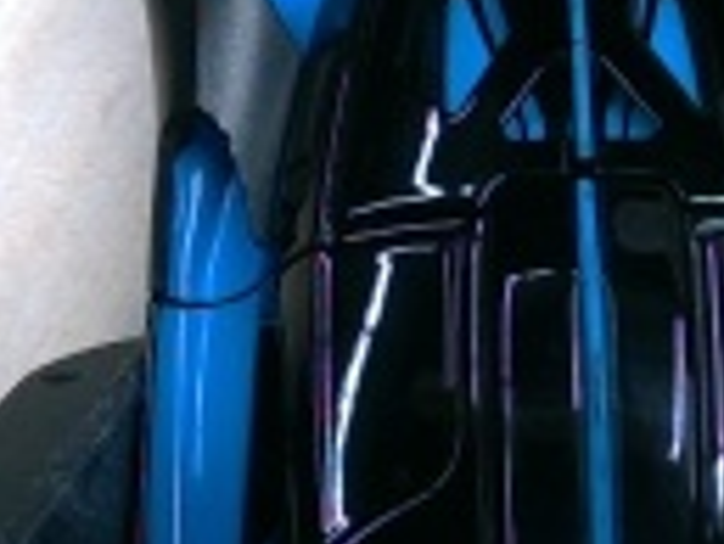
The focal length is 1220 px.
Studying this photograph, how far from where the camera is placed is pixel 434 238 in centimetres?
7.7

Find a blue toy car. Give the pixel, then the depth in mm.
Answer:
(575, 227), 75 mm

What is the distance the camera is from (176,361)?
8.1cm

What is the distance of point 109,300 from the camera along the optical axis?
0.382 feet

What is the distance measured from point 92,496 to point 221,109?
0.027m

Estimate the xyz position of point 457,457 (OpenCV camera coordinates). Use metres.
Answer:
(0.006, 0.011, 0.074)

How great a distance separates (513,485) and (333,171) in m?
0.024

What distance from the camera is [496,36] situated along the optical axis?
3.17 inches

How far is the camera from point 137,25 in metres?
0.126

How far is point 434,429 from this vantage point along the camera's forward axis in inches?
2.93

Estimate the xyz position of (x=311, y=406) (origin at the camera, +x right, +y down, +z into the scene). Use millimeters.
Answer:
(-3, 9, 77)

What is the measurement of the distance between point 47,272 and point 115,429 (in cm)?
4.3

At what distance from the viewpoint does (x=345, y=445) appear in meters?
0.076

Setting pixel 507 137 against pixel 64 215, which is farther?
pixel 64 215

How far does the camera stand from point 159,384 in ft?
0.267

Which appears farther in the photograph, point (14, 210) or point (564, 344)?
point (14, 210)

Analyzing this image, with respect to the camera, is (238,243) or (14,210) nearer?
(238,243)
